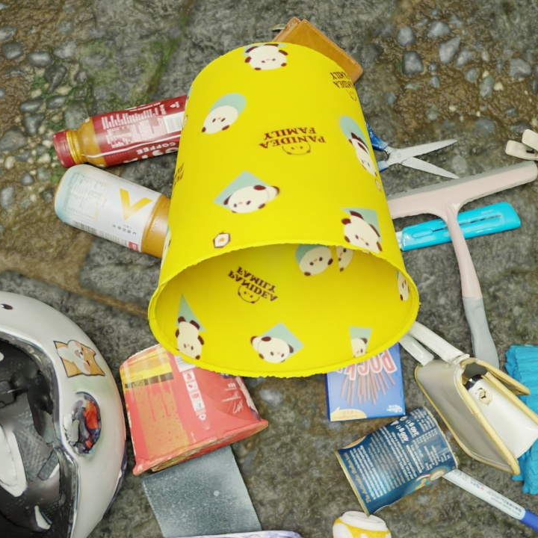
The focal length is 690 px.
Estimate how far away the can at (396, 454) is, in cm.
72.8
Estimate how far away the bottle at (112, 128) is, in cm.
75.9
